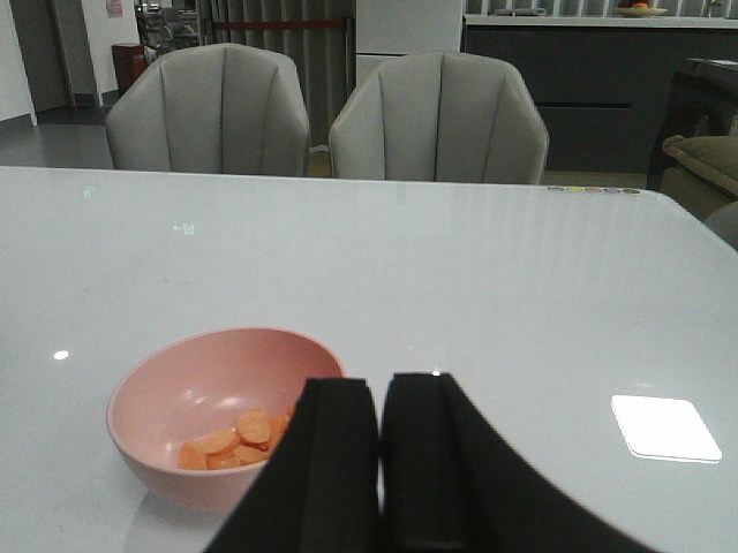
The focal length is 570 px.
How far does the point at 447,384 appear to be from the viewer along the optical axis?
10.7cm

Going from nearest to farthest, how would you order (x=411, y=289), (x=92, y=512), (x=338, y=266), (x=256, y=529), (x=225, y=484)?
(x=256, y=529)
(x=225, y=484)
(x=92, y=512)
(x=411, y=289)
(x=338, y=266)

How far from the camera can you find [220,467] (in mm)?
336

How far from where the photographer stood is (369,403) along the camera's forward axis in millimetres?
102

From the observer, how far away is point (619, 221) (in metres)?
0.75

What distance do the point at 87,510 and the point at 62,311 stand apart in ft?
0.84

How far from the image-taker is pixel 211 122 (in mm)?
1407

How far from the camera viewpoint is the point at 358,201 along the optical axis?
2.698 ft

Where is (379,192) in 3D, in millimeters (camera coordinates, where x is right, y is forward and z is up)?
(22, 857, 106)

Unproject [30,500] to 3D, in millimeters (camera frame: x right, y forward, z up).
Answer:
(-192, 328, -136)

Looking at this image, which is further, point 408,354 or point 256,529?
point 408,354

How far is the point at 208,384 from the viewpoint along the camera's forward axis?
391 mm

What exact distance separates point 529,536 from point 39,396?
436mm

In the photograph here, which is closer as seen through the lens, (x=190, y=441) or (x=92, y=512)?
(x=92, y=512)

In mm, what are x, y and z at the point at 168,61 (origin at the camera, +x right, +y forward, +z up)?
(-471, 1370, 483)

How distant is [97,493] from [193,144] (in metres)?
1.19

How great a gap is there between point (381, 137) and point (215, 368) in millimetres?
986

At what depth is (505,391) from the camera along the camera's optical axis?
1.393ft

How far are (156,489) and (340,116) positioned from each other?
42.01 inches

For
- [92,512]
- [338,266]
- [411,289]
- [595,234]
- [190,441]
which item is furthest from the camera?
[595,234]

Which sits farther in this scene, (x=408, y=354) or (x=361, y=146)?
(x=361, y=146)

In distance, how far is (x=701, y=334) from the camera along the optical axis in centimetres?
50.2

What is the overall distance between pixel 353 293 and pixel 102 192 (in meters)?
0.48
